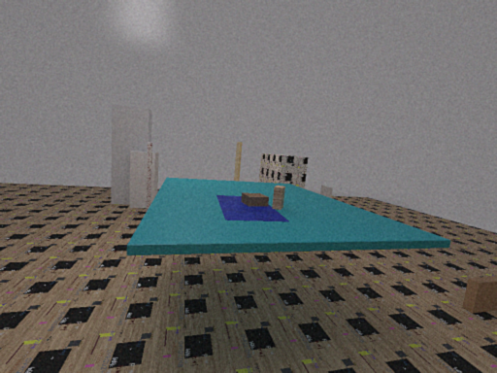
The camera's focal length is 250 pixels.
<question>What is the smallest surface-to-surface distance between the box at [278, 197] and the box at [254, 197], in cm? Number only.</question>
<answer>2.7</answer>
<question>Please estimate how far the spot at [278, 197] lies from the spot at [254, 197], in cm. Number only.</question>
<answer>10.5</answer>
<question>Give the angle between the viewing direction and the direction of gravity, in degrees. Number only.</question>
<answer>82</answer>
